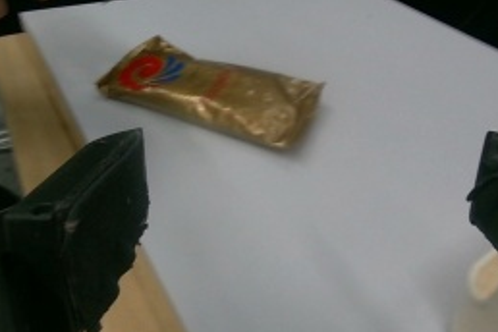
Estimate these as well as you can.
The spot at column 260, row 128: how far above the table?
~1.7 cm
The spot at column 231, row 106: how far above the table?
~2.3 cm
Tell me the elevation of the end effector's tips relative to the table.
~15.5 cm
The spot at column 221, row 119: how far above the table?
~1.6 cm
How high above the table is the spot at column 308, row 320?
~0.0 cm
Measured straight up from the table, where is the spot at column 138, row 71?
~2.2 cm
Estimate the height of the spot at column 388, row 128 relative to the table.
~0.0 cm
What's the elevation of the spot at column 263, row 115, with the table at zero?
~2.2 cm
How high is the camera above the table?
~22.9 cm
